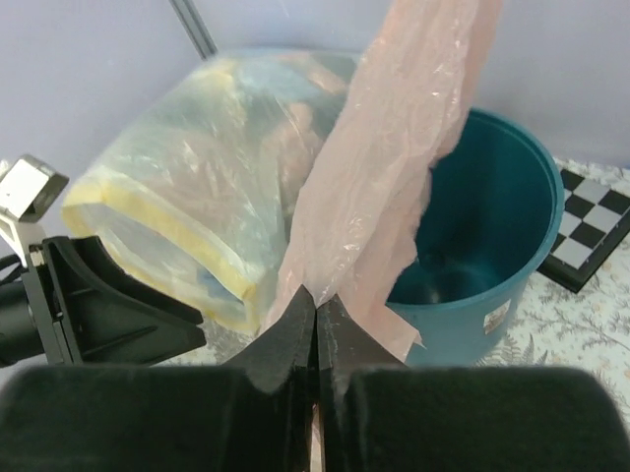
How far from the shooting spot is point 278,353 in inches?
3.33

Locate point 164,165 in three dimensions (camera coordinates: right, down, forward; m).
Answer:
(-0.191, -0.089, 0.543)

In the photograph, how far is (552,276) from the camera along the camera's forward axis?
0.591m

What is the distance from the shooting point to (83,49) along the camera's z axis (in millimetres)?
707

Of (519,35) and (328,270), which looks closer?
(328,270)

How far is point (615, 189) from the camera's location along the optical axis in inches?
25.37

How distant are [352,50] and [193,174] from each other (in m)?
0.377

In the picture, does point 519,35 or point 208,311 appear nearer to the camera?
point 519,35

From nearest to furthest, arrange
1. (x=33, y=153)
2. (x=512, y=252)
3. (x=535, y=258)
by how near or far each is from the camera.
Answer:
(x=535, y=258) → (x=512, y=252) → (x=33, y=153)

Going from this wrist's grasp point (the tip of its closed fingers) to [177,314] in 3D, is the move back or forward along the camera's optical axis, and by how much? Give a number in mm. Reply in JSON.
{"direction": "forward", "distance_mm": 222}

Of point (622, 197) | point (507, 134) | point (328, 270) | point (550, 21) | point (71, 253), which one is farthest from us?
point (622, 197)

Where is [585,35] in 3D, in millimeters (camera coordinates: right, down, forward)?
(347, -257, 540)

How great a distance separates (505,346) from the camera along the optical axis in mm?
565

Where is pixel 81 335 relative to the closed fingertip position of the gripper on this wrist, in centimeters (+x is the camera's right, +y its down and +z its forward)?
(-15.3, 4.5, 12.7)

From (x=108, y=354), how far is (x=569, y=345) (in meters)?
0.540

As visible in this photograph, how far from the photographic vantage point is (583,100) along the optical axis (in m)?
0.613

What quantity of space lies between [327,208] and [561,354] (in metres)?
0.532

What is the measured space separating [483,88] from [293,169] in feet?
1.124

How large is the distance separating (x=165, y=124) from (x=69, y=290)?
0.359 m

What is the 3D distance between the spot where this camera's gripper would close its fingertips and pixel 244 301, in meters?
0.422

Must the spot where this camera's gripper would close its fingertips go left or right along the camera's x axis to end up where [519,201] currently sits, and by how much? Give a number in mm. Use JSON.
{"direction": "right", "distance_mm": 212}

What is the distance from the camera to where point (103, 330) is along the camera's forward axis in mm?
283

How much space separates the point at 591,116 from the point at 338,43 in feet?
1.377

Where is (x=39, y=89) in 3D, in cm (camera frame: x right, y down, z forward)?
(-43.3, -23.0, 66.9)

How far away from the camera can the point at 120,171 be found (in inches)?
20.63

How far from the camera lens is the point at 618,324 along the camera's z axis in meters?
0.541

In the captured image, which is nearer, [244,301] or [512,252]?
[512,252]
